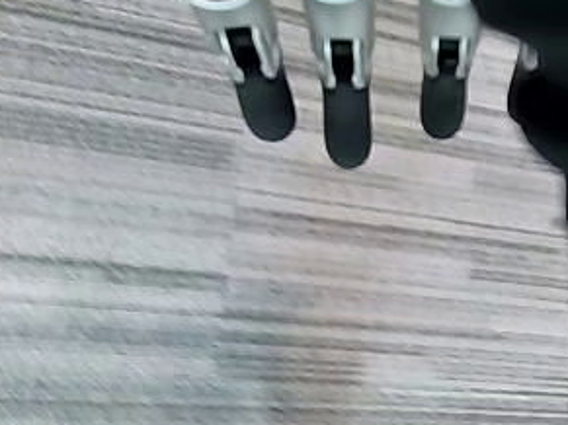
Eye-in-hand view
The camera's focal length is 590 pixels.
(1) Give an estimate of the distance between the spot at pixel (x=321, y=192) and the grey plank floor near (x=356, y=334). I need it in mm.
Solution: 140 mm
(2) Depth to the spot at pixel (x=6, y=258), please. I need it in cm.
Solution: 53.6 cm
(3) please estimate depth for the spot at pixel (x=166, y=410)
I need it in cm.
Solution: 52.6 cm
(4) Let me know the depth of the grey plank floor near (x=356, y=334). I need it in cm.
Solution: 54.9 cm
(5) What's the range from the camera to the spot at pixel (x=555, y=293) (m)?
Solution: 0.579 m
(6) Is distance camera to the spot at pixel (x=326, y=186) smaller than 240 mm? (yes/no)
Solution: No
